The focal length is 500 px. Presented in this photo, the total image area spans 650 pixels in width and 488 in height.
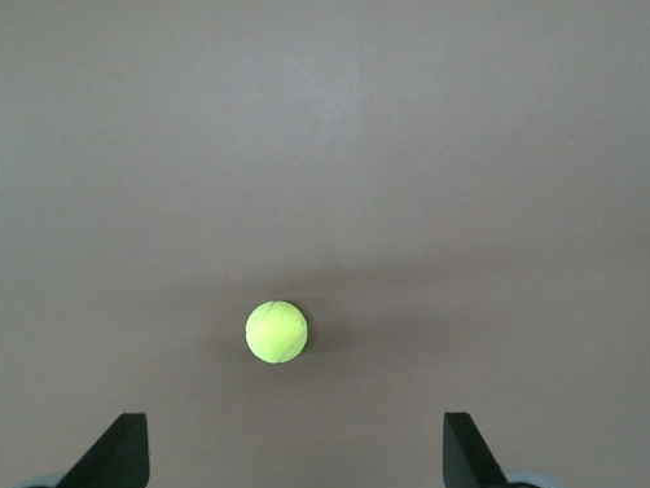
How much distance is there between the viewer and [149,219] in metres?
0.54

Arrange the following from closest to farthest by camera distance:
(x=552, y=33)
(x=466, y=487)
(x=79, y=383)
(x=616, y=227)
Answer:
(x=466, y=487) < (x=552, y=33) < (x=616, y=227) < (x=79, y=383)

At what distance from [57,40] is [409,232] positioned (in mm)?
417

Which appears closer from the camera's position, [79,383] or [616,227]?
[616,227]

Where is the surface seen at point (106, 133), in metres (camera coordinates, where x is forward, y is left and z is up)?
(0.525, 0.229, 0.116)

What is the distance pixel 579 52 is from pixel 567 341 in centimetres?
31.1

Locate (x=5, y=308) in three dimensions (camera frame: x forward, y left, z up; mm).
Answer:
(559, 355, -72)

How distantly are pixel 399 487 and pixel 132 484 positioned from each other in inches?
20.52

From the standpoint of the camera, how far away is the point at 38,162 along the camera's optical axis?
0.53 m

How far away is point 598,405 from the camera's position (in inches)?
22.52

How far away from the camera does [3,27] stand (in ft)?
1.67

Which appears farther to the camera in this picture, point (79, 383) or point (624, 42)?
point (79, 383)

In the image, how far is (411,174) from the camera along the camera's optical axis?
1.737 ft

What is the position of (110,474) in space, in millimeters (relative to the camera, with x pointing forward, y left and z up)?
(127, 54, -58)

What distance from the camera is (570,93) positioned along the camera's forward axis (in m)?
0.51

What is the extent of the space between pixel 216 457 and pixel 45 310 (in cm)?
25.6

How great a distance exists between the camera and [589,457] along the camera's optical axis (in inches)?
22.97

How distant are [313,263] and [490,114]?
9.57 inches

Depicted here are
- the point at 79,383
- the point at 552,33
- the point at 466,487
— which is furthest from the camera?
the point at 79,383

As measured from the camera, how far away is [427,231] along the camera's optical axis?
53.9 cm

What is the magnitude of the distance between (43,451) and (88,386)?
0.330 feet

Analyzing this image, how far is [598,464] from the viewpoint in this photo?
1.918 ft
